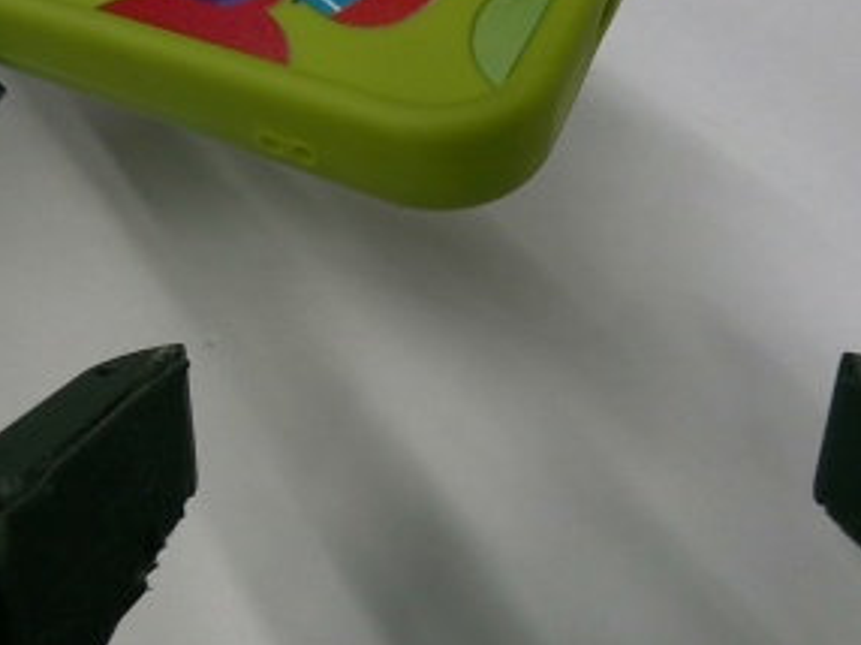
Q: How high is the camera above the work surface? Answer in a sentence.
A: The lens's height over the work surface is 13.4 cm.
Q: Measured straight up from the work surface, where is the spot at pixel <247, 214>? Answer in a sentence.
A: Relative to the work surface, the height of the spot at pixel <247, 214> is 0.0 cm.
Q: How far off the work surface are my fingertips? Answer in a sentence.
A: The tool tip's height over the work surface is 2.9 cm.
